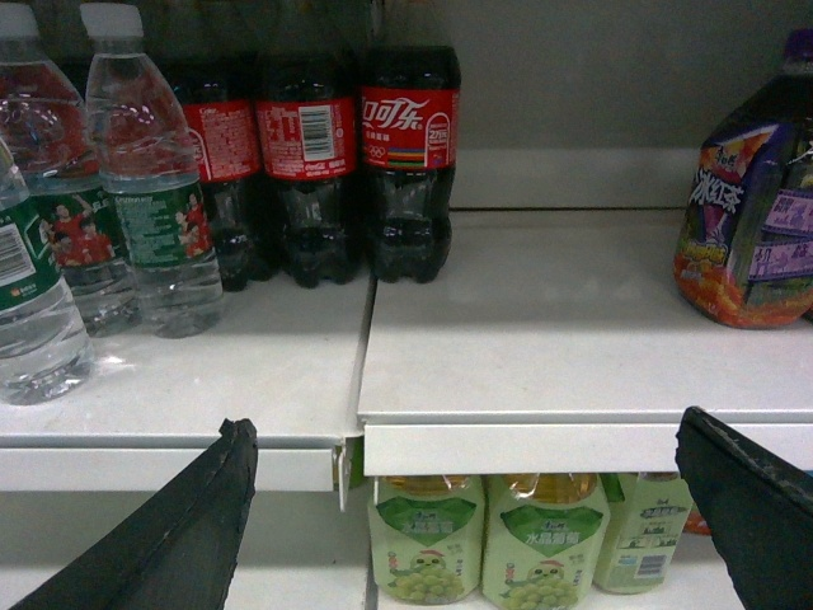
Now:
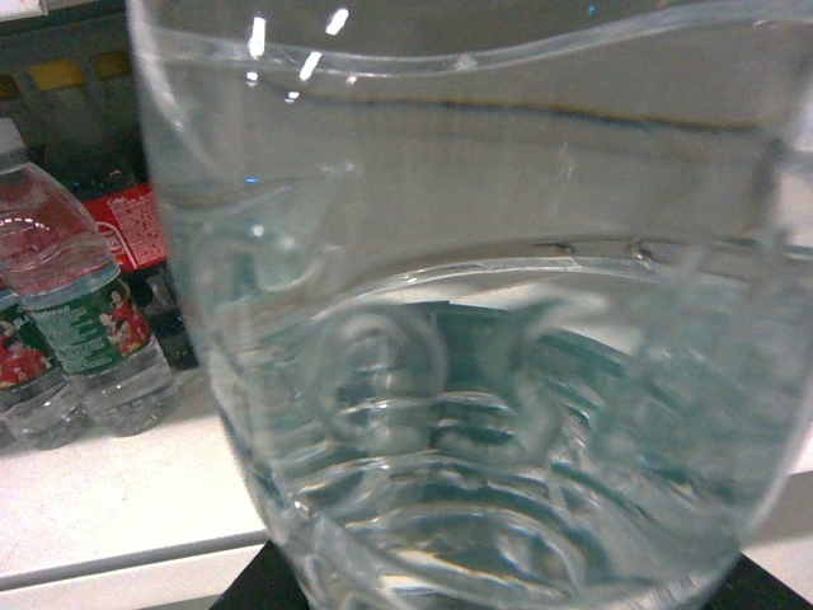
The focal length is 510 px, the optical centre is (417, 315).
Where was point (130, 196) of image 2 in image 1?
[221, 109]
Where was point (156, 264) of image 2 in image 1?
[229, 181]
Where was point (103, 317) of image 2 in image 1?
[179, 215]
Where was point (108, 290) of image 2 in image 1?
[188, 191]
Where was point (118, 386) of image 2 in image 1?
[172, 288]
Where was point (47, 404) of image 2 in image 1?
[103, 292]
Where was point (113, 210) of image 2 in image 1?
[203, 119]
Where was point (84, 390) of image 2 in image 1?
[142, 284]
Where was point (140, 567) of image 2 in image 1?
[181, 451]
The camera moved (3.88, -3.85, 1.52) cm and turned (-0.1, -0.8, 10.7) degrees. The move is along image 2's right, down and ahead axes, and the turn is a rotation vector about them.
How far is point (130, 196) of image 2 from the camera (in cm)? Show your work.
In image 1: (221, 109)
Lens distortion: small
Without the rotation = (221, 109) rotated by (0.1, 0.8, -10.7) degrees = (194, 148)
Parallax in x = 194 - 130 = 64 px
Pixels from centre = 194 - 417 = -223 px
Depth = (focal length * move right - pixels from centre * move ahead) / parallax = (510 * 3.88 - (-223) * 1.52) / 64 = (1978.8 - (-338.96)) / 64 = 2317.76 / 64 = 36.2 cm
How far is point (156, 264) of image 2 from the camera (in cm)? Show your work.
In image 1: (229, 181)
Lens distortion: small
Without the rotation = (229, 181) rotated by (0.1, 0.8, -10.7) degrees = (215, 217)
Parallax in x = 215 - 156 = 59 px
Pixels from centre = 215 - 417 = -202 px
Depth = (focal length * move right - pixels from centre * move ahead) / parallax = (510 * 3.88 - (-202) * 1.52) / 59 = (1978.8 - (-307.04)) / 59 = 2285.84 / 59 = 38.7 cm
